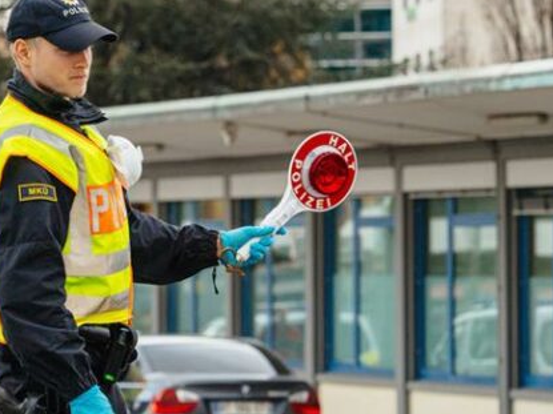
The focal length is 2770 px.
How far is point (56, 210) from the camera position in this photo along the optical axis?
22.1 ft

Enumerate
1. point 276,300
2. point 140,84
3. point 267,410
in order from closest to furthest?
1. point 267,410
2. point 276,300
3. point 140,84

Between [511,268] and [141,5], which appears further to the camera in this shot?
[141,5]

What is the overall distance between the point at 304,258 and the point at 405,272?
245cm

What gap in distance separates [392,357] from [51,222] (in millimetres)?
22220

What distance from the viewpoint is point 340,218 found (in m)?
30.0

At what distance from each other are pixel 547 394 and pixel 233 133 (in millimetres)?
4394

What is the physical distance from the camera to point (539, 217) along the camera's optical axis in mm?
25980

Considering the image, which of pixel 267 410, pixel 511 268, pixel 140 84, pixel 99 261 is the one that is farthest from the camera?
pixel 140 84

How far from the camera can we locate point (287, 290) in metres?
30.8

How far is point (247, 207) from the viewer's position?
102 ft

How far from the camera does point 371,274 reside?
29.3 metres

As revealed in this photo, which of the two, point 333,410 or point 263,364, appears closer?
point 263,364

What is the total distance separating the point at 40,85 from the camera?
6.92 meters

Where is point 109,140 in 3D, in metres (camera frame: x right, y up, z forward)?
(-0.43, 0.17, 7.13)

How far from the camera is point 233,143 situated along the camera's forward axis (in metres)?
29.4

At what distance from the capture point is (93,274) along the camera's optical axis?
6859 millimetres

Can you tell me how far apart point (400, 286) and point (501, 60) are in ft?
95.0

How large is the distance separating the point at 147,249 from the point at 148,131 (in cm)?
2183

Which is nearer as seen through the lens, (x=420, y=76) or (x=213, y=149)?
(x=420, y=76)

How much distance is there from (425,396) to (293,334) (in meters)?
3.26

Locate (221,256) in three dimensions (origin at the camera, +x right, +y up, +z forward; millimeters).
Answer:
(-141, -128, 7175)

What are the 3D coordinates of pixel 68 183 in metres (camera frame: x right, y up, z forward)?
(-0.51, 0.06, 6.80)
